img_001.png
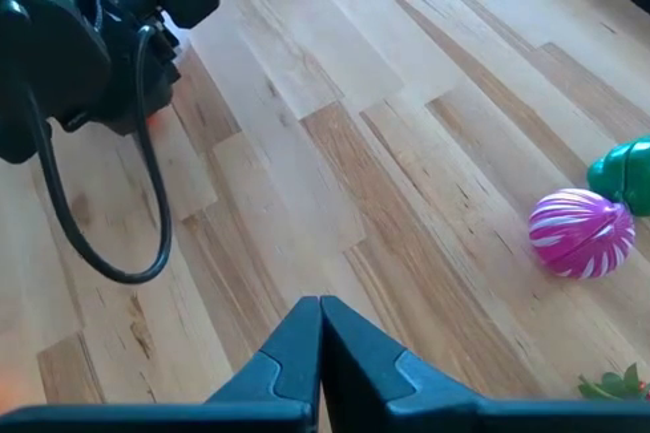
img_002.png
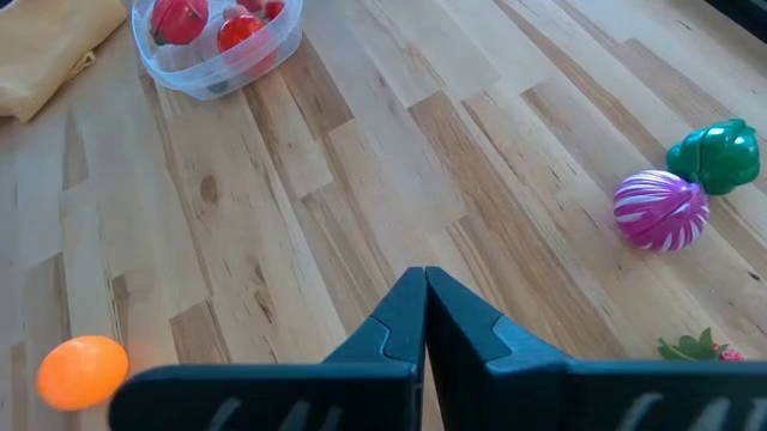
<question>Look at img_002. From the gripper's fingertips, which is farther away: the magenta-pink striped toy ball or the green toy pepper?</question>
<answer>green toy pepper</answer>
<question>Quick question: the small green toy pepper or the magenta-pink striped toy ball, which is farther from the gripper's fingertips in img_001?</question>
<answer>small green toy pepper</answer>
